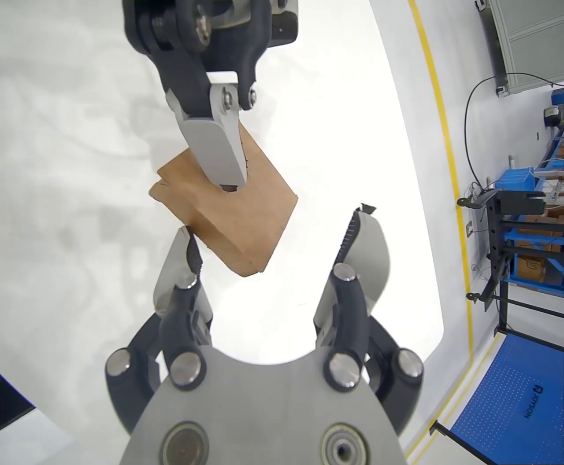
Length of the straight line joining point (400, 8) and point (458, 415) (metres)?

Somewhere around 3.719 metres.

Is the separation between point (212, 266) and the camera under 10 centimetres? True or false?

False.

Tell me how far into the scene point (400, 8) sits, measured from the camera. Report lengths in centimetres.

Roughly 118.5 centimetres from the viewpoint.

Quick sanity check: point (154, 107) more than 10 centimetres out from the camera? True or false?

True.

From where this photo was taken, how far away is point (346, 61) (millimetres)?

273 millimetres or so.

